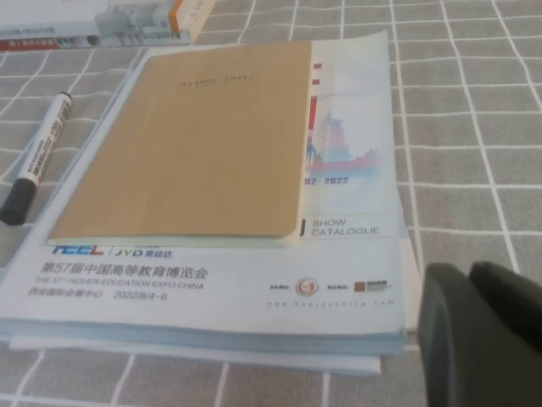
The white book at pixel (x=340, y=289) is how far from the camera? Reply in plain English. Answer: The white book at pixel (x=340, y=289) lies at roughly 9.7 inches from the camera.
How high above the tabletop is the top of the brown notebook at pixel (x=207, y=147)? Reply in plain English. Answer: The top of the brown notebook at pixel (x=207, y=147) is 1.1 inches above the tabletop.
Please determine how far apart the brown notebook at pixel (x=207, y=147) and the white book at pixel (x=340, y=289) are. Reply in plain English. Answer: The distance from the brown notebook at pixel (x=207, y=147) to the white book at pixel (x=340, y=289) is 5.4 inches.
